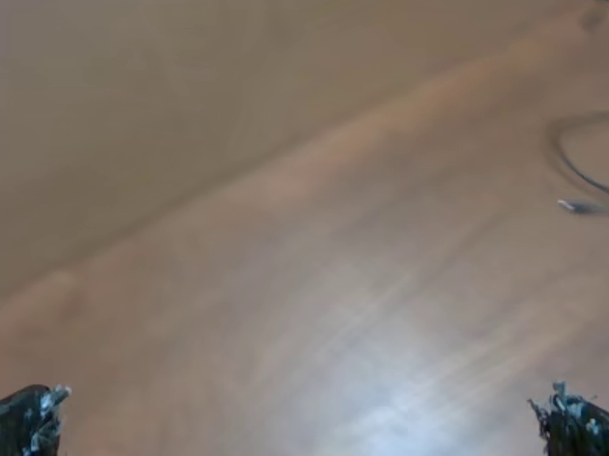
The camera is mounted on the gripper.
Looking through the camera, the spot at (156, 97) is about 22.7 in away.
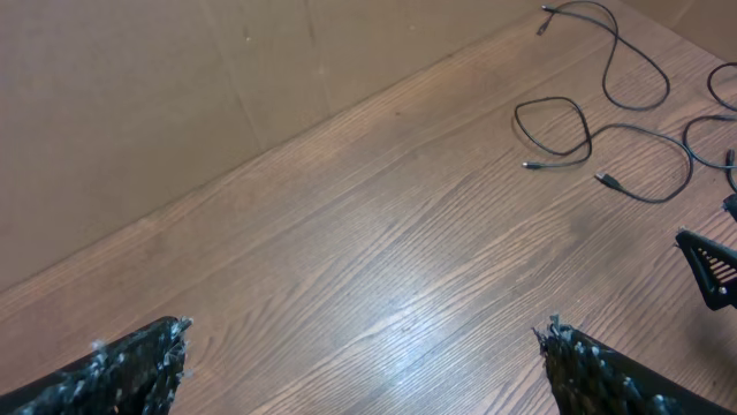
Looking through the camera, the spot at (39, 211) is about 21.0 in away.
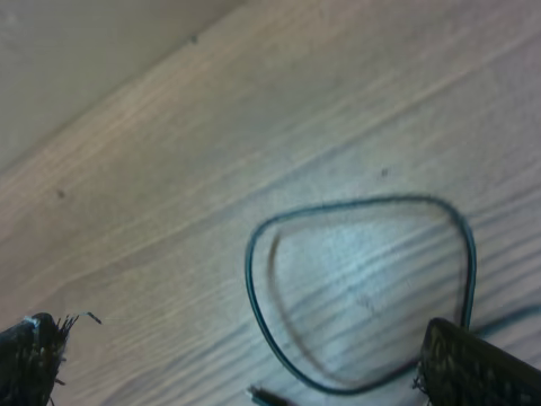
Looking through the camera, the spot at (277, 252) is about 10.9 in away.
